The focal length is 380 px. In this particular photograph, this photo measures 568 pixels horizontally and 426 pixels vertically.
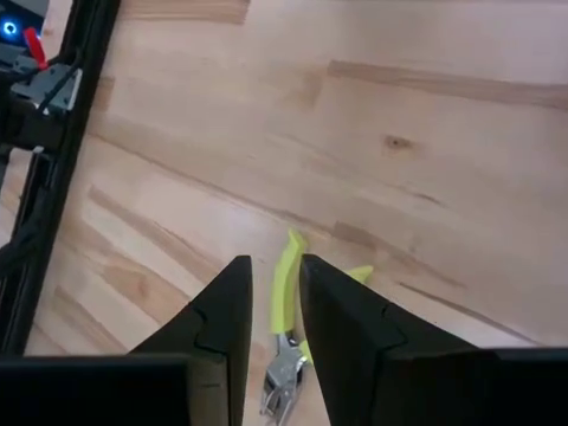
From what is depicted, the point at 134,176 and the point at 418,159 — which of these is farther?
the point at 134,176

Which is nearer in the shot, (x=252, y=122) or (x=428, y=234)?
(x=428, y=234)

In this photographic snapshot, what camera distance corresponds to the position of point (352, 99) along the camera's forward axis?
10.90 inches

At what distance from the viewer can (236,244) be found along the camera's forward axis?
0.318 m

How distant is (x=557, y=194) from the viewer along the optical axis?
21.5cm

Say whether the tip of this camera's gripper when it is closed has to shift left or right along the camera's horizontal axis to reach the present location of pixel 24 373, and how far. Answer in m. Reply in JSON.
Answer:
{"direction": "left", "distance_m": 0.022}

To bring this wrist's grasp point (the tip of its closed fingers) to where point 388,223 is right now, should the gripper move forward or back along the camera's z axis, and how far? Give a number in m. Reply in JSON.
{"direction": "forward", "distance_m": 0.147}

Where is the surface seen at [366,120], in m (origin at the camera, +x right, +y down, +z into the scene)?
(0.056, -0.064, 0.271)

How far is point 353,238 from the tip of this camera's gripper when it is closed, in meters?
0.165

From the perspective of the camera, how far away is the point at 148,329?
362mm

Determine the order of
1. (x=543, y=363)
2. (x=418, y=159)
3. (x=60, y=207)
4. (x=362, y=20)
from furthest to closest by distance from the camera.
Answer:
(x=60, y=207) → (x=362, y=20) → (x=418, y=159) → (x=543, y=363)

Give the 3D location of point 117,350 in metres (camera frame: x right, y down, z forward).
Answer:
(-0.171, 0.142, 0.382)

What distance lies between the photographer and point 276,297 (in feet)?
0.899

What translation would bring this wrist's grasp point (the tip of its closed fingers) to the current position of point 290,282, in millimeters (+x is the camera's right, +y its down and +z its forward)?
(4, 31, 166)

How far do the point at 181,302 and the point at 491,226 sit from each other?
0.817ft

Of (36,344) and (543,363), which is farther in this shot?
(36,344)

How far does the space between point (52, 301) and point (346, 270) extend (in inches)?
15.10

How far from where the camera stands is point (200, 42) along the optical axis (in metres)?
0.360

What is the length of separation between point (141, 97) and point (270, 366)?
29.9 cm

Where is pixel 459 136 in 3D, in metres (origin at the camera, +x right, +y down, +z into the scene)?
(0.104, -0.046, 0.241)

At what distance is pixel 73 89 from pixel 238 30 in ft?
0.752

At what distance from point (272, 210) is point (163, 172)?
133mm

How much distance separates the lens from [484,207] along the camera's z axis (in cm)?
23.1

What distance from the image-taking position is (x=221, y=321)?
6.7cm

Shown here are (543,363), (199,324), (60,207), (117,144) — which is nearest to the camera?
(543,363)

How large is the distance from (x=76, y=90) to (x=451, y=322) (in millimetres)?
444

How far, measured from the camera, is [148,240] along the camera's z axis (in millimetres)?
372
